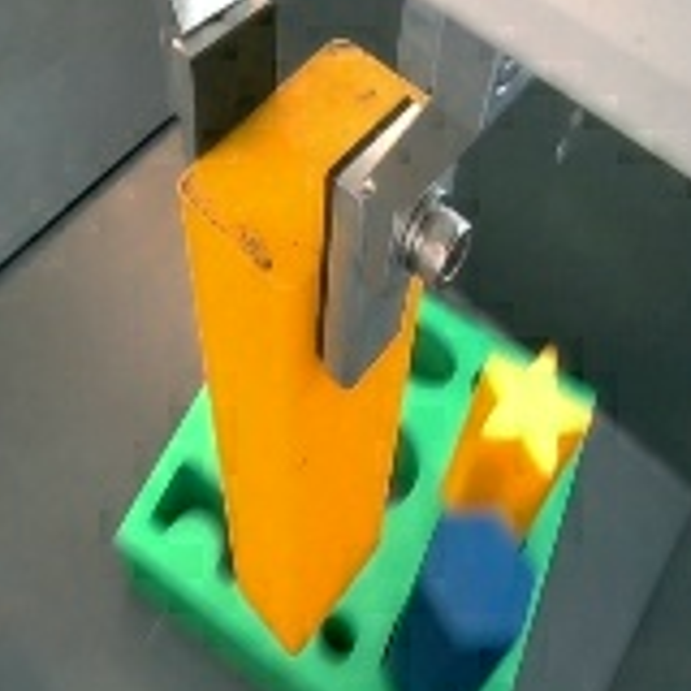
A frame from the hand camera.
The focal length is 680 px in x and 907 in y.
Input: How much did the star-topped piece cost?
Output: The photo doesn't show its price, so I can't tell.
Input: quick q: the blue block seen at (464,598) under 200mm from the cam? Reply YES or NO.
Output: NO
Input: Nearer to camera: the spot at (421,244), or the spot at (136,261)? Use a full sentence.
Output: Between the spot at (421,244) and the spot at (136,261), the one closer to the camera is the spot at (421,244).
Input: Does the camera see the spot at (53,641) from a shorter distance than the spot at (680,326)? Reply YES or NO.
Output: YES
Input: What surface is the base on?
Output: It is on a plain grey surface.
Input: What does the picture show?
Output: A metal gripper holds a long orange block over a green base with shaped holes, which also holds a blue piece and a yellow star-topped piece.
